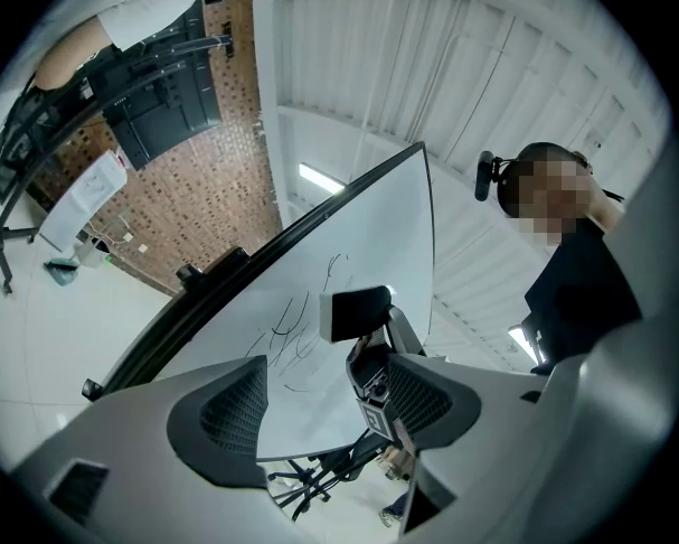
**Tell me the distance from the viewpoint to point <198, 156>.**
1286 millimetres.

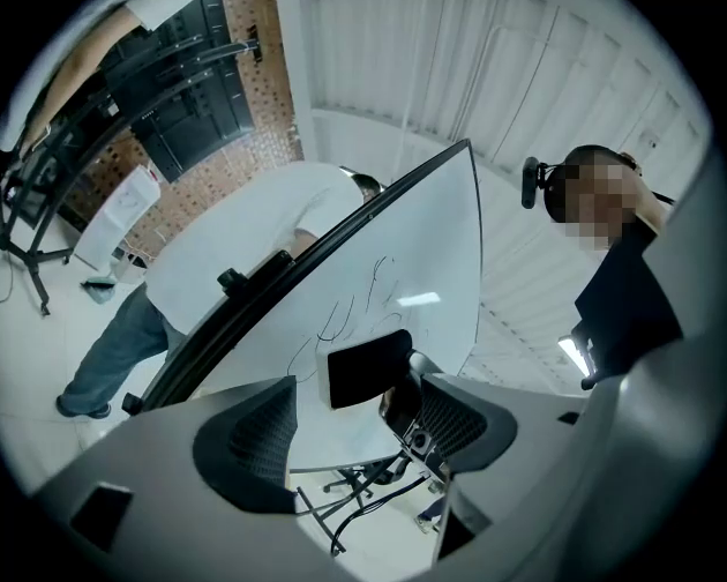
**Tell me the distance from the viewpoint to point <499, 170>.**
1069 millimetres.

